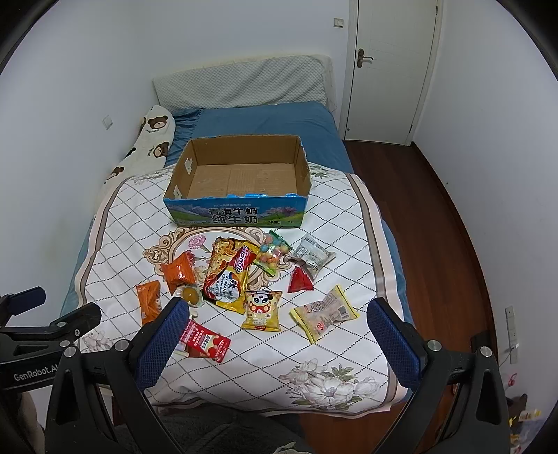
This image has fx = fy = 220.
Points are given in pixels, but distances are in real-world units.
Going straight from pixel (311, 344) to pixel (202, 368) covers 0.236 m.
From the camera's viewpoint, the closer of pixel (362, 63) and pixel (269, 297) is pixel (269, 297).
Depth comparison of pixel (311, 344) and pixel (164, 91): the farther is pixel (164, 91).
